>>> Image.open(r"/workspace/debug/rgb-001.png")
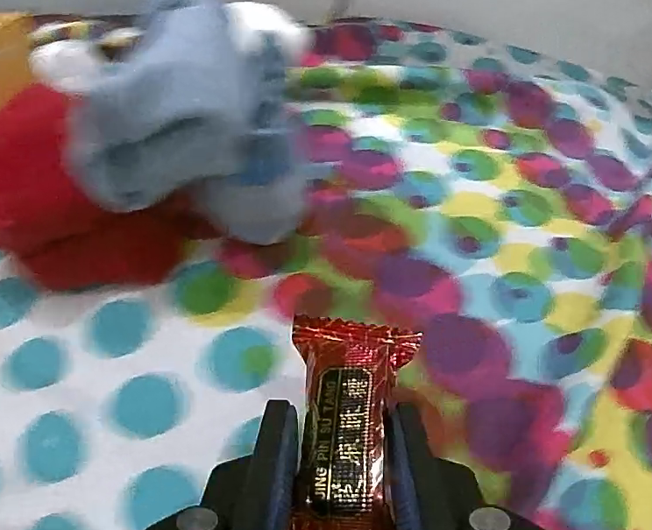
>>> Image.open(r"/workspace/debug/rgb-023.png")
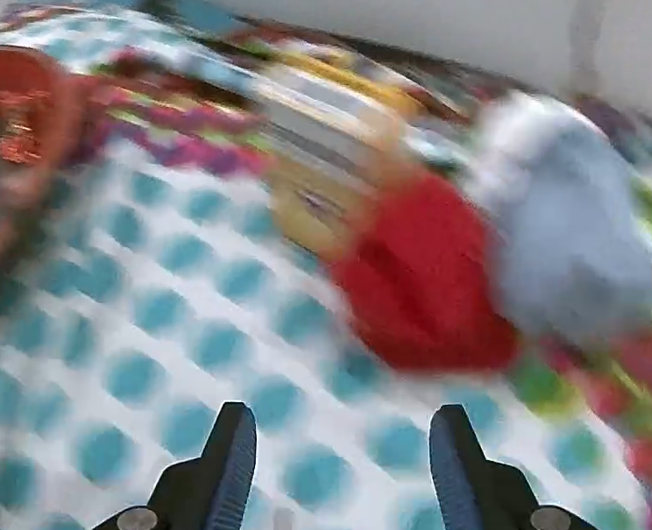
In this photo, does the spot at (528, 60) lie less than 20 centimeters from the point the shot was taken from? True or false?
false
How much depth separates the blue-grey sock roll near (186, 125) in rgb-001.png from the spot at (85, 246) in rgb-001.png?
4.1 centimeters
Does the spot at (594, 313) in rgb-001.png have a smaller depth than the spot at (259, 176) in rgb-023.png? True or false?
true
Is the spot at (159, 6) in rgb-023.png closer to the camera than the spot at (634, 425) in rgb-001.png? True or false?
false
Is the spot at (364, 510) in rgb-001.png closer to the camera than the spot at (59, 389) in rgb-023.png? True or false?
true
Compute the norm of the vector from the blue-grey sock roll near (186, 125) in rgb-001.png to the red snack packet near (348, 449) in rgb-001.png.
8.9 centimeters
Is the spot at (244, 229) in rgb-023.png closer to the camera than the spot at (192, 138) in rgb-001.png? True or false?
false
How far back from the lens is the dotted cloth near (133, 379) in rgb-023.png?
21.1 centimeters
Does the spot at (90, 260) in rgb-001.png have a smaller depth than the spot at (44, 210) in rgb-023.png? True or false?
true
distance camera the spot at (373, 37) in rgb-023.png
40.0 centimeters
